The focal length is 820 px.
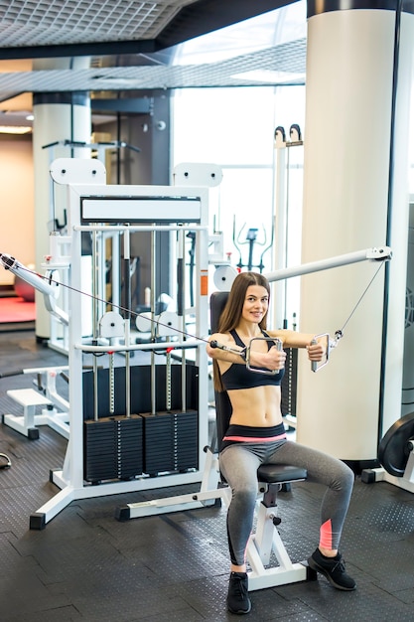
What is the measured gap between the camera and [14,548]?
3.34m

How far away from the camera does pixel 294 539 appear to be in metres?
3.49

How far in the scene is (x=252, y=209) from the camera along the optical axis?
811cm

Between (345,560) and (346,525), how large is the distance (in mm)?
409

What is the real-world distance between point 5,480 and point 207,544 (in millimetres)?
1330

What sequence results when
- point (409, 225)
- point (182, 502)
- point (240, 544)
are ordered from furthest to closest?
point (409, 225), point (182, 502), point (240, 544)

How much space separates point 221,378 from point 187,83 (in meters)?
4.76

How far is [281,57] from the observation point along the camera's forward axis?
580 cm

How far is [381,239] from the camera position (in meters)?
4.20

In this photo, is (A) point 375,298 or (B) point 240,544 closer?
(B) point 240,544

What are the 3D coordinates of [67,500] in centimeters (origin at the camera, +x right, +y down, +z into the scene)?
(-66, 89, 384)

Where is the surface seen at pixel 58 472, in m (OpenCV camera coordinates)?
(-0.76, 0.82, 4.19)

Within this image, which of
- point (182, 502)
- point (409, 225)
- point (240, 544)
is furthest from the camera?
point (409, 225)

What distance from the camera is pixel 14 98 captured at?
27.0ft

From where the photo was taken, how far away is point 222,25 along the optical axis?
15.9 ft

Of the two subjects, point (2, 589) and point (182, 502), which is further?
point (182, 502)

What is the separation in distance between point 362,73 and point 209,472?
6.91 feet

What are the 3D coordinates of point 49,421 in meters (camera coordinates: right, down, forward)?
(-1.03, 0.72, 5.35)

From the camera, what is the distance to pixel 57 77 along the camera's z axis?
683 centimetres

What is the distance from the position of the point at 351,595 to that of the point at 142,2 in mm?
3420

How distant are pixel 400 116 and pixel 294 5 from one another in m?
0.82

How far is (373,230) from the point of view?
418 cm

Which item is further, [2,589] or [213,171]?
[213,171]
